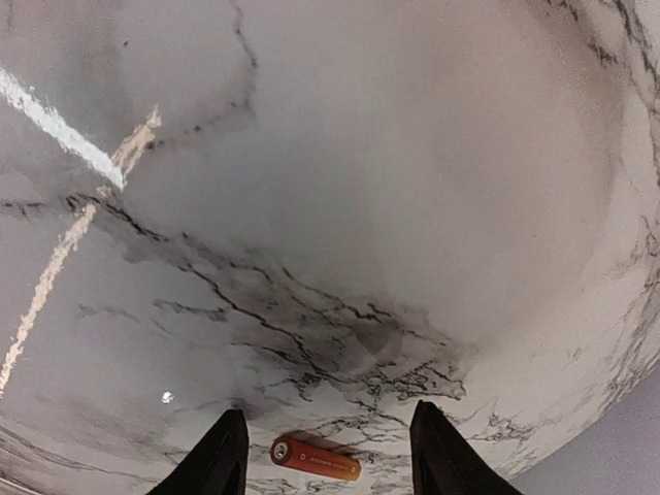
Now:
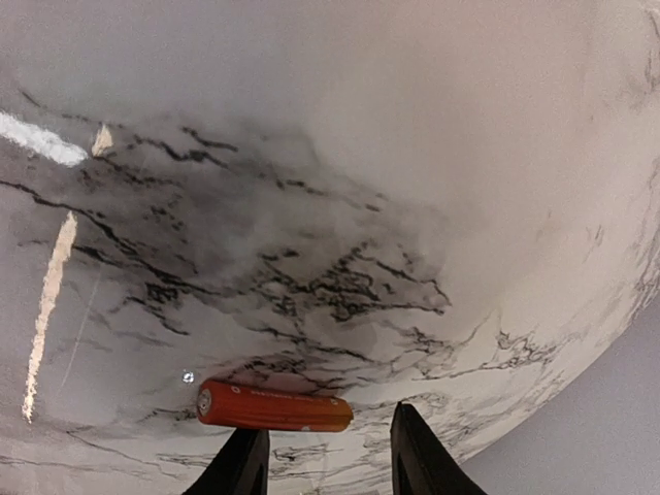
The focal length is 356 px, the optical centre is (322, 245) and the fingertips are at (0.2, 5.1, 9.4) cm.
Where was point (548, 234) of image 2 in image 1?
[538, 355]
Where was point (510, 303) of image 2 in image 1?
[505, 396]
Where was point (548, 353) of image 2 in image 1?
[525, 432]
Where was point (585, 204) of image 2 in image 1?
[568, 336]
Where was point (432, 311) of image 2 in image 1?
[453, 398]
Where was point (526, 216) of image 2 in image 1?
[526, 346]
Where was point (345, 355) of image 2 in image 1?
[393, 420]
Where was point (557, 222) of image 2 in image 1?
[546, 348]
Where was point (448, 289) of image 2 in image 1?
[467, 386]
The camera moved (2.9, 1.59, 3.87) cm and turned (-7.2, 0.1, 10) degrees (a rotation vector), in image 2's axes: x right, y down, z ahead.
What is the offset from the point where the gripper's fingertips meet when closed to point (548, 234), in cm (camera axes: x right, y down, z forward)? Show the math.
Match in image 1: (538, 355)
Lens distortion: too large to triangulate
Estimated depth ≈ 8.3 cm
Right of the camera ≈ 6.1 cm
Down from the camera ≈ -0.3 cm
Offset = (right, down, depth) - fingertips = (6.1, -0.3, 8.3) - (0.2, 5.1, 9.4) = (5.9, -5.4, -1.1) cm
Between the fingers? no
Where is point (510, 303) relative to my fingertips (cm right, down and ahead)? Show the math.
Match in image 1: (505, 396)
Lens distortion: too large to triangulate
Estimated depth ≈ 9.9 cm
Right of the camera ≈ 5.9 cm
Down from the camera ≈ 1.8 cm
Offset = (right, down, depth) - fingertips = (5.9, 1.8, 9.9) - (0.2, 5.1, 9.4) = (5.7, -3.3, 0.5) cm
Between the fingers? no
